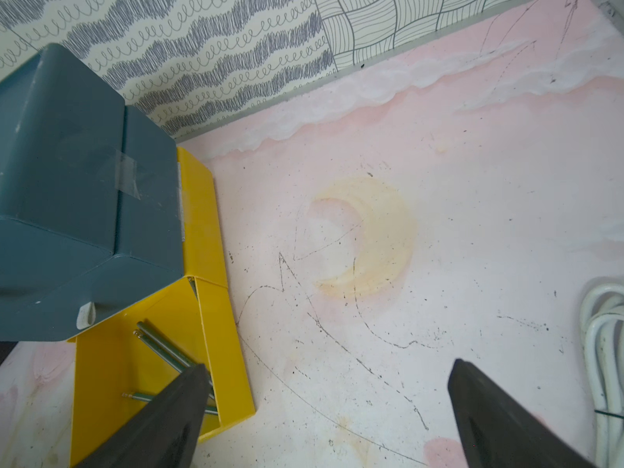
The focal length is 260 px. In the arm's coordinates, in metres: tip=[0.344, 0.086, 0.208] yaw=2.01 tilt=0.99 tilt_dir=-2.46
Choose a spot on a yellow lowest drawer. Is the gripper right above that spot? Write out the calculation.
Yellow lowest drawer: at (117, 366)
Where the gripper would land: (392, 377)
Gap right in the image: about -0.366 m
Gap up in the image: about 0.008 m
Image right, in the arm's axes = (cos(yaw), sin(yaw)) = (cos(2.01), sin(2.01)) = (-0.425, 0.905)
Image up, in the arm's axes = (-sin(yaw), cos(yaw)) = (-0.905, -0.425)
Move = gap right * image right + gap up * image up = -0.366 * (-0.425, 0.905) + 0.008 * (-0.905, -0.425) = (0.148, -0.335) m
New position = tip + move = (0.344, 0.086) + (0.148, -0.335) = (0.492, -0.249) m
Length of the move = sqrt(0.148^2 + (-0.335)^2) = 0.366 m
Lined up (within 0.02 m)? 0.366 >= 0.02, so no
